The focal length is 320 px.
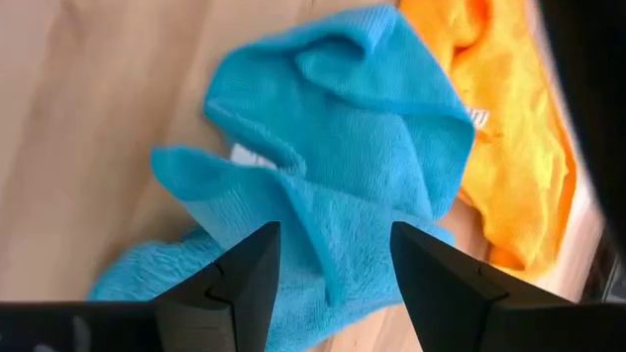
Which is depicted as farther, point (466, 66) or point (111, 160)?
point (466, 66)

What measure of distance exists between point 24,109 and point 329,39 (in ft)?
0.449

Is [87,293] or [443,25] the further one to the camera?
[443,25]

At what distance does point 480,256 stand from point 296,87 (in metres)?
0.231

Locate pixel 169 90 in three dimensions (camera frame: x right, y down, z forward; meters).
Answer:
(-0.066, -0.040, 0.149)

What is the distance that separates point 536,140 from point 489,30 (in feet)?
0.385

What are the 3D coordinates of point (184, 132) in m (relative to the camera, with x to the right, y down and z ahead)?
(-0.062, -0.021, 0.155)

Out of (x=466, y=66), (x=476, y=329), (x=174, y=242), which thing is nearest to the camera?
(x=476, y=329)

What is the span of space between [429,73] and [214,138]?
123 mm

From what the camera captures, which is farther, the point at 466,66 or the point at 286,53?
the point at 466,66

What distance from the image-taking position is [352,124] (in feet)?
0.578

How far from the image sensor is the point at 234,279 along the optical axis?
0.217 ft

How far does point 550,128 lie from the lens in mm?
299

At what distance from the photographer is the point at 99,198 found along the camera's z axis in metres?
0.142

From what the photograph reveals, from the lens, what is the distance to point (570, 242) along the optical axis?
374 millimetres

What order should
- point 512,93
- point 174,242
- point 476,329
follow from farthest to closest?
point 512,93 → point 174,242 → point 476,329

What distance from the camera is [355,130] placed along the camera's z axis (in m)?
0.176

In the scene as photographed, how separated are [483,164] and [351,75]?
13.9 cm

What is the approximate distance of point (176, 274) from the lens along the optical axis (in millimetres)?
140

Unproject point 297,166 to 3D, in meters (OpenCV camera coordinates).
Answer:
(-0.008, -0.005, 0.167)

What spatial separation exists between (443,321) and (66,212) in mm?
151

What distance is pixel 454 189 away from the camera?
20.0cm

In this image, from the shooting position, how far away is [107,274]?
0.140 metres
